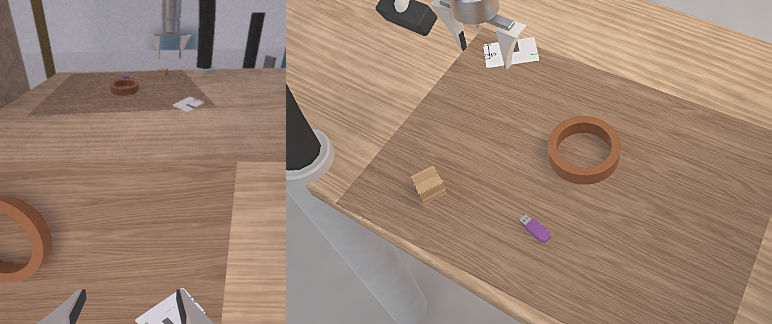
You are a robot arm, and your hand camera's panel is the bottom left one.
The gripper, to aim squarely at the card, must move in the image down.
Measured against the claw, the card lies right.
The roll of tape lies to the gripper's left.
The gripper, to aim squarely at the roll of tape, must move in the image up.
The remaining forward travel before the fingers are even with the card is 11.2 cm.
